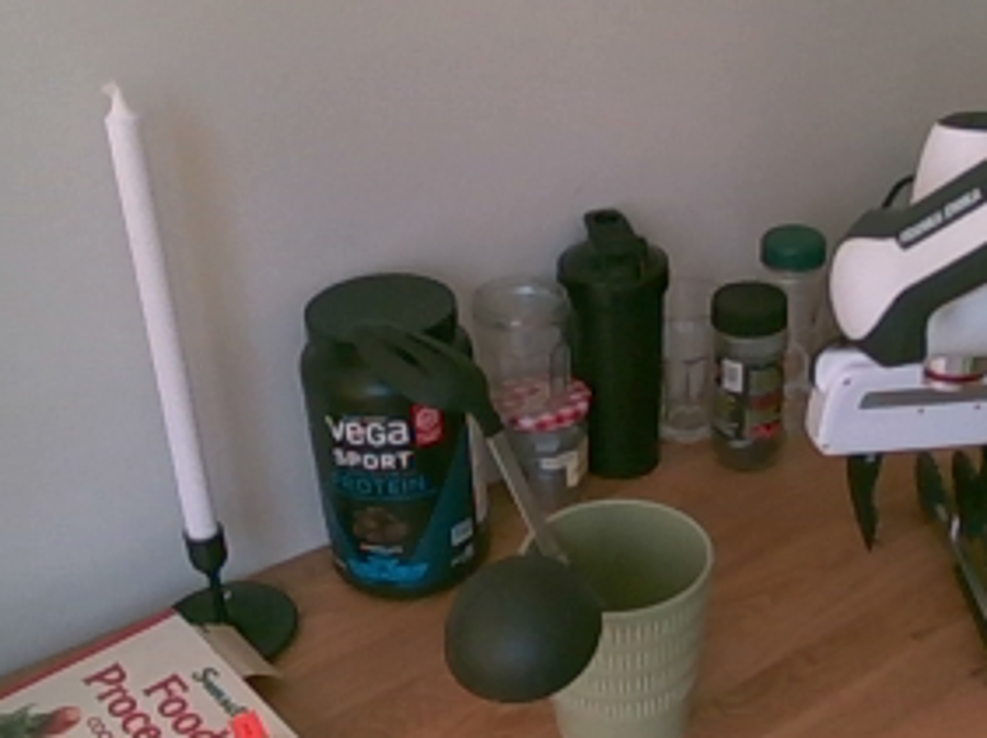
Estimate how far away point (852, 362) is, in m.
0.994
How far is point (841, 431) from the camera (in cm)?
101.5
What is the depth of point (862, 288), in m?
0.838
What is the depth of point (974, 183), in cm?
73.6
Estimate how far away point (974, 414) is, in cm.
102.6
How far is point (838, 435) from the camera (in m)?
1.016
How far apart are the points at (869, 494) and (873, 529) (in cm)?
3.4
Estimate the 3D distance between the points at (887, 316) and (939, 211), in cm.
8.2
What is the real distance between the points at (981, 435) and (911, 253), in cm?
28.4
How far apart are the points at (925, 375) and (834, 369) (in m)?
0.066
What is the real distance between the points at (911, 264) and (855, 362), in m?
0.204
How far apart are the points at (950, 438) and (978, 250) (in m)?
0.321
